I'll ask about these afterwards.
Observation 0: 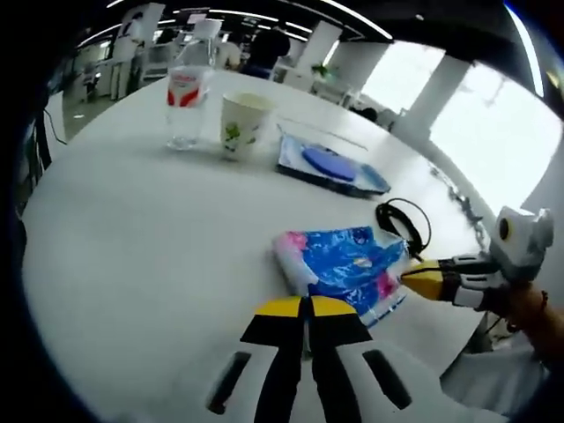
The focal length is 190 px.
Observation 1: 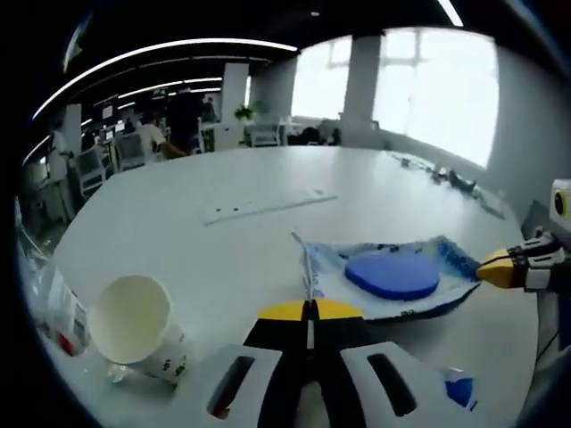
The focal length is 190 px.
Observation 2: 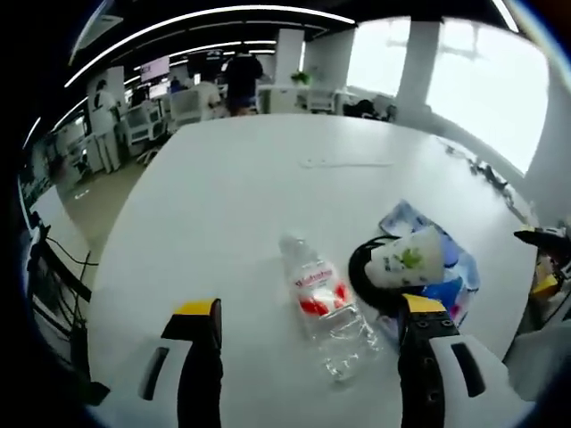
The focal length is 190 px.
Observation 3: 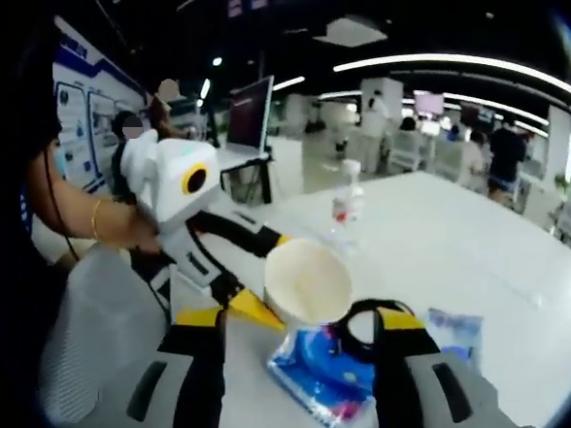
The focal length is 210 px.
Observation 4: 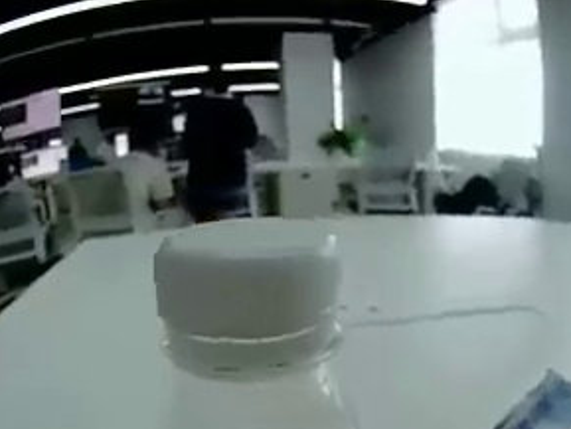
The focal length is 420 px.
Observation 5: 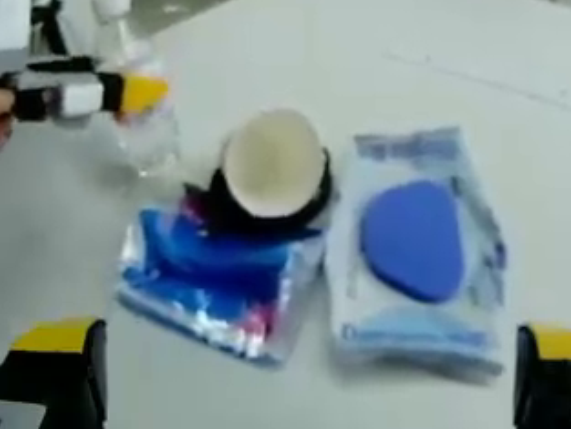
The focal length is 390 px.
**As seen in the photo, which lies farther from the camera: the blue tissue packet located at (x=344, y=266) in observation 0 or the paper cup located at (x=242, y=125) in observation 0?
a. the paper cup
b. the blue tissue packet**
a

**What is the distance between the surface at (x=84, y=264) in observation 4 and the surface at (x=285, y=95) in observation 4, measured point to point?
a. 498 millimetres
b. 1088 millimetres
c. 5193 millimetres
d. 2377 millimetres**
c

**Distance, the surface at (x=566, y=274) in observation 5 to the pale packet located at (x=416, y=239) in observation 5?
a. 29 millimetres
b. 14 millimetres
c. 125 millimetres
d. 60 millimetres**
c

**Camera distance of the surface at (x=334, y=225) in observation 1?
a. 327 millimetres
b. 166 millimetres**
a

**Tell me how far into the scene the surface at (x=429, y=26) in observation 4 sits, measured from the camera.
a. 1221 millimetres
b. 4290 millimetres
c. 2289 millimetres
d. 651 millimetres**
b

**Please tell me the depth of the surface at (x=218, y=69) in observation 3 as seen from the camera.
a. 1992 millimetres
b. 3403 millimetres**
b

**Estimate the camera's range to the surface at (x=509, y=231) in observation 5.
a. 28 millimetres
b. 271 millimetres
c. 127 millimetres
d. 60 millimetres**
b

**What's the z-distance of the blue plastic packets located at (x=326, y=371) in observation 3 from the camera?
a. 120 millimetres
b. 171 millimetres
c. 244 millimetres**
b

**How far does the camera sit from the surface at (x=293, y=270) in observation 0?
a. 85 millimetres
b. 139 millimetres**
b

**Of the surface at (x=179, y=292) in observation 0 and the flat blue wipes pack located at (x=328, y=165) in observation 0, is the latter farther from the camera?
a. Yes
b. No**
a

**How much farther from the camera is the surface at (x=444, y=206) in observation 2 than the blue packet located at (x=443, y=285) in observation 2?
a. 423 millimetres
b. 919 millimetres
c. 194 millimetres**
c

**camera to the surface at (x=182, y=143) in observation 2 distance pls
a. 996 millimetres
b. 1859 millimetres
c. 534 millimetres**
c

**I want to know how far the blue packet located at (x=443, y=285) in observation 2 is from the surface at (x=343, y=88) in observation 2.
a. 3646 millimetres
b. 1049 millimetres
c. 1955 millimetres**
a

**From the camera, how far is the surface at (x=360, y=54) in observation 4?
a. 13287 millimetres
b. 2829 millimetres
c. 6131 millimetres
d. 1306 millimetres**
c

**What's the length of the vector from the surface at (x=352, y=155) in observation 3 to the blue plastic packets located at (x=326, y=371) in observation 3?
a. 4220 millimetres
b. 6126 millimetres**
a

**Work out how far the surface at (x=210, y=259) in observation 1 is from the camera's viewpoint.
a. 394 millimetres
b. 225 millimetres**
b

